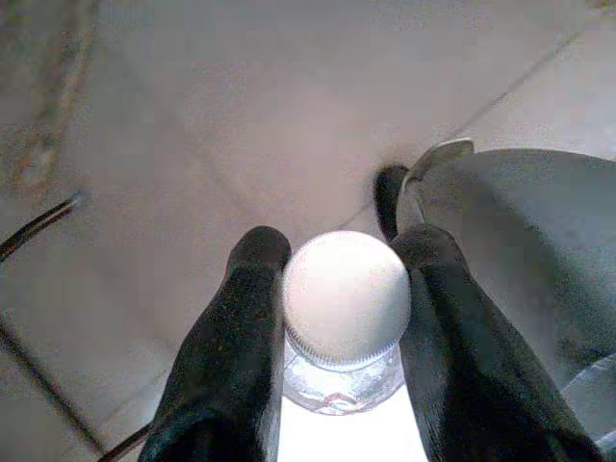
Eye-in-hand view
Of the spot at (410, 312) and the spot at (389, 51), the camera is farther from the spot at (389, 51).
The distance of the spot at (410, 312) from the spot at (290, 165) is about 522 mm.
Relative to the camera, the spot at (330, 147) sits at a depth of 577 mm.
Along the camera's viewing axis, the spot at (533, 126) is 552 mm out.
